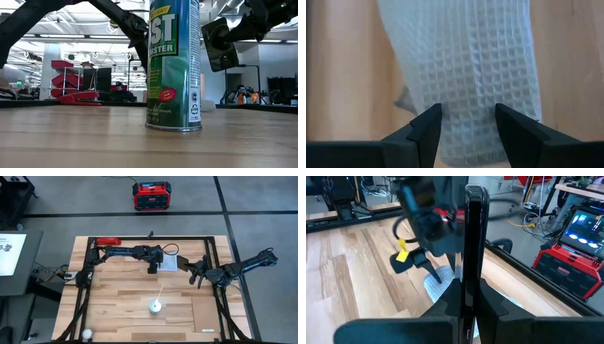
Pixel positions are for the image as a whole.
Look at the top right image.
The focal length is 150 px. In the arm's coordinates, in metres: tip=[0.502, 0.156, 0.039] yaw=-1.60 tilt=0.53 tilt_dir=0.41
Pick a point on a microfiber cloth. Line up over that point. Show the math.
Microfiber cloth: pixel (468, 70)
Going straight down, the gripper lands at: (469, 111)
Offset right in the image ≈ 0.001 m
Offset up in the image ≈ 0.029 m
Image right, in the arm's axes = (cos(yaw), sin(yaw)) = (cos(-1.60), sin(-1.60)) = (-0.029, -1.000)
Image up, in the arm's axes = (-sin(yaw), cos(yaw)) = (1.000, -0.029)
Move = offset right × image right + offset up × image up = 0.001 × (-0.029, -1.000) + 0.029 × (1.000, -0.029) = (0.029, -0.002) m
Target = tip + move = (0.502, 0.156) + (0.029, -0.002) = (0.531, 0.154) m
Distance to move = √(0.029² + (-0.002)²) = 0.029 m
Lined up before moving (within 0.02 m)? 0.029 ≥ 0.02, so no
